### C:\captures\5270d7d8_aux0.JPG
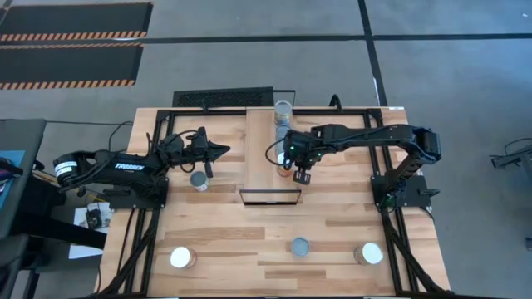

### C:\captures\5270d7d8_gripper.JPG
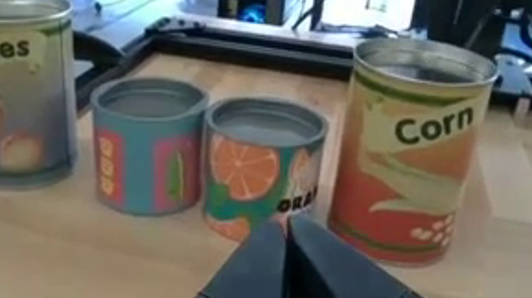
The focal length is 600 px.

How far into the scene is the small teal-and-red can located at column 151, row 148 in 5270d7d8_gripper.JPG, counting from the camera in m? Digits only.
0.306
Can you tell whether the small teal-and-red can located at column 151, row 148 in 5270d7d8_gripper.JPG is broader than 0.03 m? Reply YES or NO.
YES
